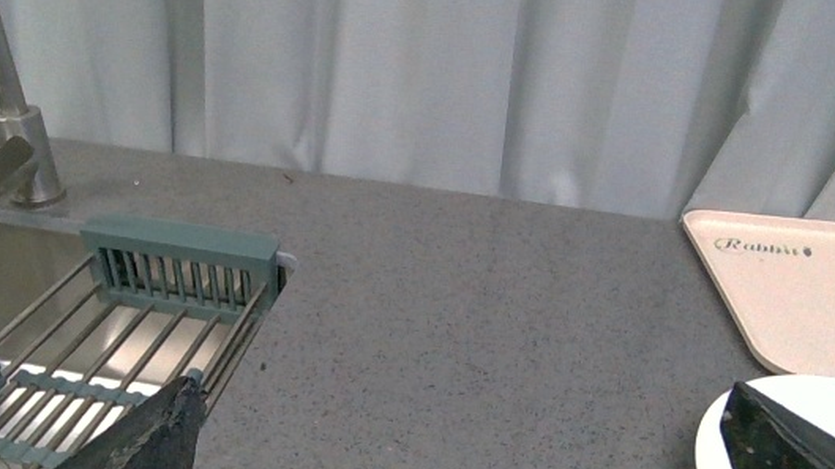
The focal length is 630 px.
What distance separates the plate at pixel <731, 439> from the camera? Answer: Around 95 mm
